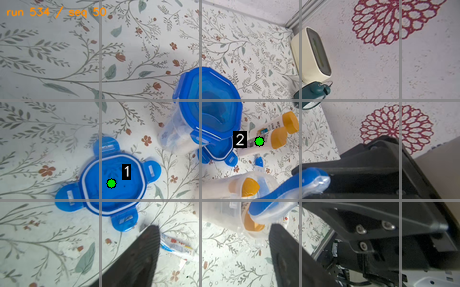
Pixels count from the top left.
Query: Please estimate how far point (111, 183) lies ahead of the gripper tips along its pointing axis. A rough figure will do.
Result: Approximately 12 cm
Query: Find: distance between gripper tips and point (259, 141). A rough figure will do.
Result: Approximately 25 cm
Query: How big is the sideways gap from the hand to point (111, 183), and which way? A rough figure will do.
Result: Left 16 cm
